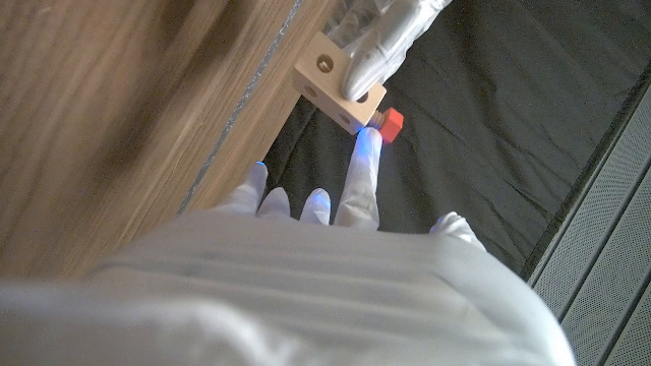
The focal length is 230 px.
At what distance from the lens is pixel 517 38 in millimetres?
623

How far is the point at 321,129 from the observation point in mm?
613

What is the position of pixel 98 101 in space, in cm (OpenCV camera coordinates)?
(-16.7, -6.0, 16.3)

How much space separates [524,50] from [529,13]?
0.09 metres

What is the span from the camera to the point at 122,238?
0.864 feet

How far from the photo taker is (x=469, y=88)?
625mm

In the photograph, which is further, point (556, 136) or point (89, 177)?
point (556, 136)

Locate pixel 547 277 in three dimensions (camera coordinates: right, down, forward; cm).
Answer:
(115.5, 42.2, 119.6)

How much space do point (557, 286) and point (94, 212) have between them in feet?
5.80

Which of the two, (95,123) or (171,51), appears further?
(171,51)

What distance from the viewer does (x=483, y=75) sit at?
24.61 inches

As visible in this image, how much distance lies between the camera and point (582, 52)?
0.63 metres

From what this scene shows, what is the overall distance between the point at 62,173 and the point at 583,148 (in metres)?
1.05

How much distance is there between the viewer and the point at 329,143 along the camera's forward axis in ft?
2.02

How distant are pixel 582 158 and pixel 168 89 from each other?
3.213ft

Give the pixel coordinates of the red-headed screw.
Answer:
[388, 124]

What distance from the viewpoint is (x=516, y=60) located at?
2.053 ft

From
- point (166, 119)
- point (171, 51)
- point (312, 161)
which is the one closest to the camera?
point (171, 51)
